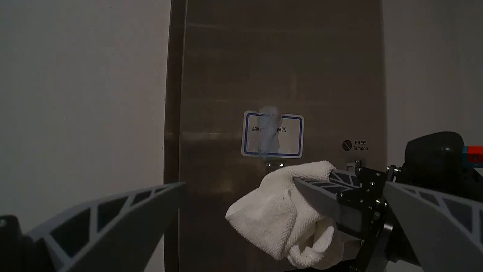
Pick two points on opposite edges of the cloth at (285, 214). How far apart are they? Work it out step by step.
Real size ≈ 9.7 cm
Edges: (275, 170), (298, 268)
Size in pixels = √((298 - 275)² + (268 - 170)²) = 101 px
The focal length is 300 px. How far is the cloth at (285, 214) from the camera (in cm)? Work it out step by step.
Depth = focal length × real size / size in pixels = 300 × 9.7 / 101 = 28.8 cm
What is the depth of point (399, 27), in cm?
56.7
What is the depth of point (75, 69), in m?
0.372
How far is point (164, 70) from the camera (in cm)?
41.2
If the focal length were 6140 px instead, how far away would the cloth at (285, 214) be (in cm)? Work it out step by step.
Depth = focal length × real size / size in pixels = 6140 × 9.7 / 101 = 589.7 cm
